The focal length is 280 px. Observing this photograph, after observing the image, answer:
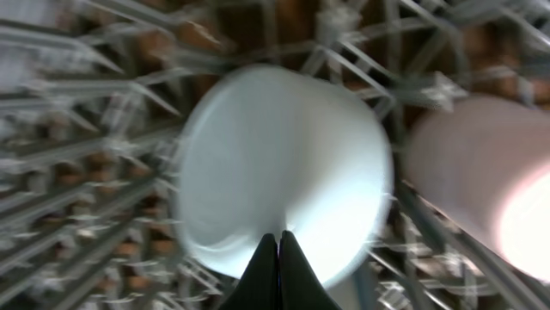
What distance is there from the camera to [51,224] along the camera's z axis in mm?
261

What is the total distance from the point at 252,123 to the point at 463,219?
0.365ft

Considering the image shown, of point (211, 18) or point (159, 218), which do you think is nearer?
point (211, 18)

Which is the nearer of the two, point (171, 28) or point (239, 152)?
point (239, 152)

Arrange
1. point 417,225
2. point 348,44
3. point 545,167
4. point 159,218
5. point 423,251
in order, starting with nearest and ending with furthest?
1. point 545,167
2. point 417,225
3. point 348,44
4. point 423,251
5. point 159,218

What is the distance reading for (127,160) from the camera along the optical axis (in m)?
0.233

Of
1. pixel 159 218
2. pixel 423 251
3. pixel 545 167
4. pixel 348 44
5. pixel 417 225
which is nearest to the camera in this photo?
pixel 545 167

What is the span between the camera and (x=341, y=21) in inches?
4.85

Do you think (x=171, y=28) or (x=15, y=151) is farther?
(x=171, y=28)

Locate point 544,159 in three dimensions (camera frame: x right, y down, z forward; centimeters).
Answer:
(10.4, 0.2, 10.6)

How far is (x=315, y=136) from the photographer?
107mm

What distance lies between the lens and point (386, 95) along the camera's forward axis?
0.612 ft

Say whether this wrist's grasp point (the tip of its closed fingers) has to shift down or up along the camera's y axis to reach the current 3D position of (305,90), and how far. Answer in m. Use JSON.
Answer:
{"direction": "up", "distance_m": 0.061}

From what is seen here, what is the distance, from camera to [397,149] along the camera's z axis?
7.42 inches

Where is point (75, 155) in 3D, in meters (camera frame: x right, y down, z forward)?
(-0.141, 0.001, 0.198)

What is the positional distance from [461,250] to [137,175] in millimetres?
255

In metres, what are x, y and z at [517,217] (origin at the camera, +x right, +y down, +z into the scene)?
(0.096, 0.025, 0.108)

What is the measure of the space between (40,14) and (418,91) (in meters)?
0.273

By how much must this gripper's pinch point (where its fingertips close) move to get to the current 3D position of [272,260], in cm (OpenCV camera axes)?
(0.0, -0.5, -1.7)

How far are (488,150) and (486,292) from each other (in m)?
0.141

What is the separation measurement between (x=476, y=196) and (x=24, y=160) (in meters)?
0.243

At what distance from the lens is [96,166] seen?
243mm

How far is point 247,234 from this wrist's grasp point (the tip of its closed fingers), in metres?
0.018

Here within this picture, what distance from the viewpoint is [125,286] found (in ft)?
0.884

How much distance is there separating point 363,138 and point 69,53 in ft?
0.762

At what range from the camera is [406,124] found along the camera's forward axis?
0.618 feet

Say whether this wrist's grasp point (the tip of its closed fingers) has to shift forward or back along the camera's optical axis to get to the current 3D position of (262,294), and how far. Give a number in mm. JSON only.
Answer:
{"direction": "back", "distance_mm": 33}
